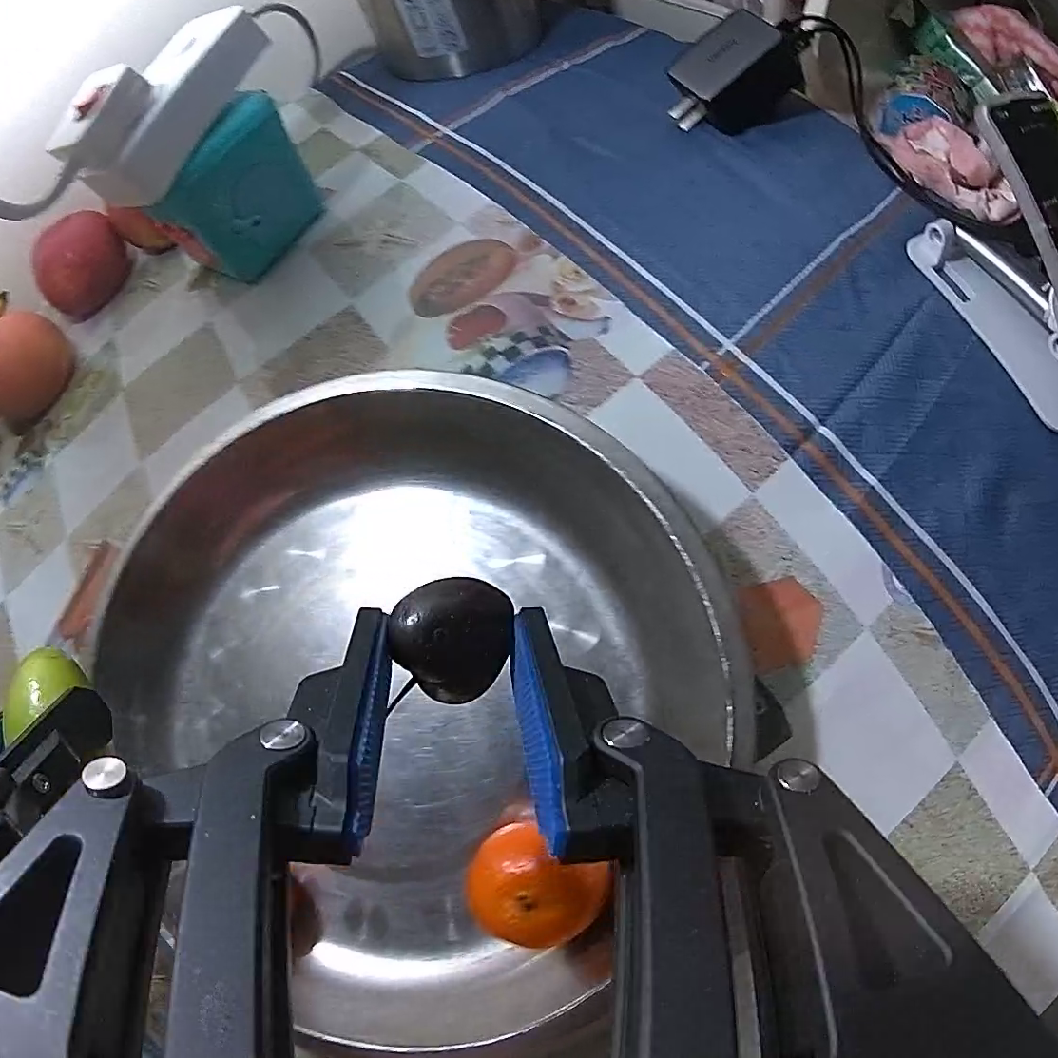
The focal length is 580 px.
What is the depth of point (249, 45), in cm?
22.4
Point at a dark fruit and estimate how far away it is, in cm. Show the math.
Pixel: (449, 635)
Edges: (411, 676), (499, 591)
Size in the image = sqrt((499 - 411)^2 + (676 - 591)^2) = 122 px
True size: about 2.6 cm
Distance = focal length * true size / size in the image = 580 * 2.6 / 122 = 12.4 cm
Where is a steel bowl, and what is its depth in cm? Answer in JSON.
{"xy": [359, 489], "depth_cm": 22.3}
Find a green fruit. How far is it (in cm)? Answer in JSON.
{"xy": [43, 674], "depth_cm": 14.0}
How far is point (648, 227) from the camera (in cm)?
23.9
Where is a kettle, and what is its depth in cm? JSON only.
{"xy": [433, 21], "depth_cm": 30.7}
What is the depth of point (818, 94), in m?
0.24
